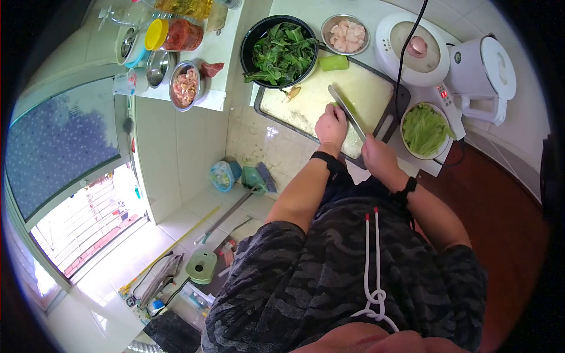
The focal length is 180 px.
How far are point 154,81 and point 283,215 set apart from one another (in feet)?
2.05

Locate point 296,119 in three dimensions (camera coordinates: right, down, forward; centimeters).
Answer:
(5.4, -18.5, 53.6)

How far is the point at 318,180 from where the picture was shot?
385 millimetres

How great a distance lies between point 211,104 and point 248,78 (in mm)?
135

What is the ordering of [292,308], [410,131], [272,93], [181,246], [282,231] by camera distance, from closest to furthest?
1. [292,308]
2. [282,231]
3. [410,131]
4. [272,93]
5. [181,246]

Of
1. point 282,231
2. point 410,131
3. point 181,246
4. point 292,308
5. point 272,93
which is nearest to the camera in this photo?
point 292,308

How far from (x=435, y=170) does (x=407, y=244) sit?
344mm

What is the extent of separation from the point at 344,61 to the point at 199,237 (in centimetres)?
119.8

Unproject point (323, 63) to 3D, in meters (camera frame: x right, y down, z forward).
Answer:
(0.118, -0.309, 0.399)

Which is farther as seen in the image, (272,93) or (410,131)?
(272,93)

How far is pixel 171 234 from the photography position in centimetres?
103.7

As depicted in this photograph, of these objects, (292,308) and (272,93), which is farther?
(272,93)

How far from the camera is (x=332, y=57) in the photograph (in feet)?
1.25

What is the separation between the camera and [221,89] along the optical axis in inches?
16.79

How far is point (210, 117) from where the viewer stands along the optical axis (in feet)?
4.04

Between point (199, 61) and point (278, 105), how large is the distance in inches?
11.29

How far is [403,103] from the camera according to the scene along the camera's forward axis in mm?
376

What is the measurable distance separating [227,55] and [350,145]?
17.07 inches

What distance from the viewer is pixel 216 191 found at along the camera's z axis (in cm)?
148.5

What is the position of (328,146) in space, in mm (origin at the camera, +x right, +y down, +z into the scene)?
(124, -85, 443)

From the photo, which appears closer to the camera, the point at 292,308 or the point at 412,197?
the point at 292,308

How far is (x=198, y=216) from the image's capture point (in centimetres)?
129.2

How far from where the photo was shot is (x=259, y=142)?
145.1cm
